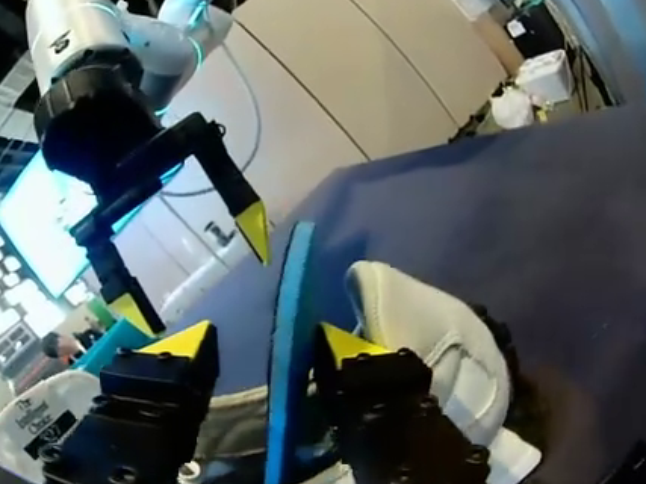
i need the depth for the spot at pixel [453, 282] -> 0.25 meters
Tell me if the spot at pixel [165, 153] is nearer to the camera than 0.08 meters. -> No
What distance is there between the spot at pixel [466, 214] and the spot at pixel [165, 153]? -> 0.28 meters
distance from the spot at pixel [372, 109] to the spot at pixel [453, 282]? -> 2.18 meters
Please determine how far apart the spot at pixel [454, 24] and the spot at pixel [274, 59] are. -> 1.63 meters
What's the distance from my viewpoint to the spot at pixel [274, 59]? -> 1.95 meters
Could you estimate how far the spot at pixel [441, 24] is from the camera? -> 2.11 meters
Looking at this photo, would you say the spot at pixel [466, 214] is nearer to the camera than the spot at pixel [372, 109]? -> Yes
